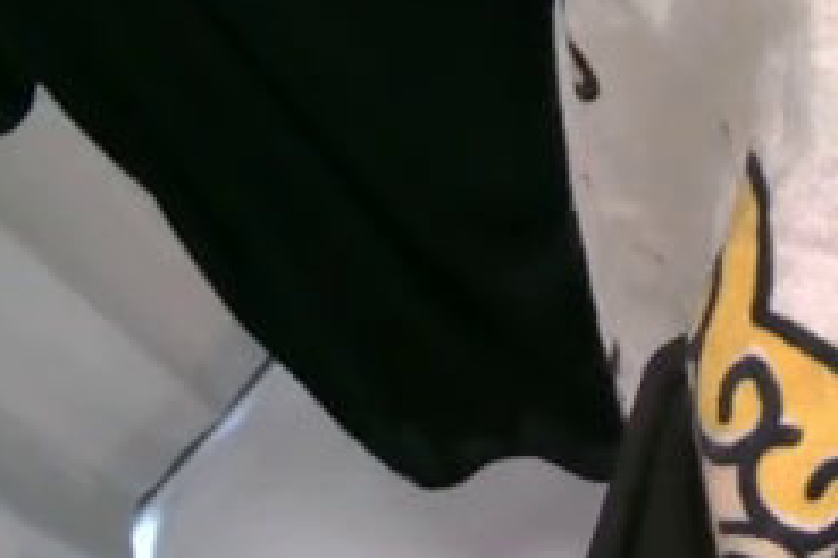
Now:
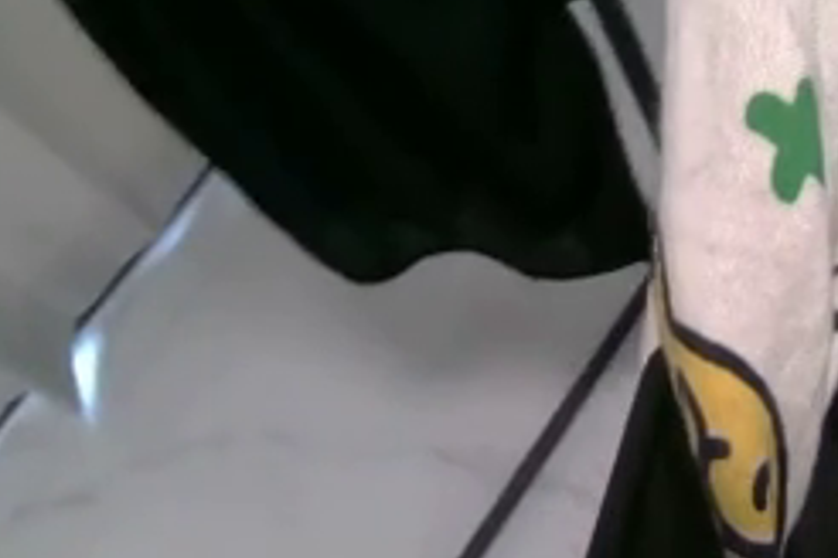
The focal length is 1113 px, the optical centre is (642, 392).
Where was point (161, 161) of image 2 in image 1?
[228, 350]
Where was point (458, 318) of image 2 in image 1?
[517, 517]
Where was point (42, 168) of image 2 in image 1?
[121, 356]
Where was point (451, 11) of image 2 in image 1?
[534, 260]
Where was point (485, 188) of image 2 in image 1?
[551, 405]
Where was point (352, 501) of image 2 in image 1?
out of view
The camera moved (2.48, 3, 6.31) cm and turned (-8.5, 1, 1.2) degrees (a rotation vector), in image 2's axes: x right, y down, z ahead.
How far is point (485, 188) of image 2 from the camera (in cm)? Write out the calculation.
Match in image 1: (551, 405)
Lens distortion: small
Corrected for the turn = (551, 405) rotated by (8.5, -1, -1.2) degrees = (529, 241)
Parallax in y = 241 - 188 = 53 px
Pixels from centre = 241 - 392 = -151 px
Depth = (focal length · move down - pixels from centre · move ahead) / parallax = (1113 · 3 - (-151) · 6.31) / 53 = (3339 - (-952.81)) / 53 = 4291.81 / 53 = 81.0 cm
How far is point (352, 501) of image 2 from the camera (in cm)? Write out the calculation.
Match in image 1: out of view, so can't triangulate
Depth by eye ≈ 124.1 cm
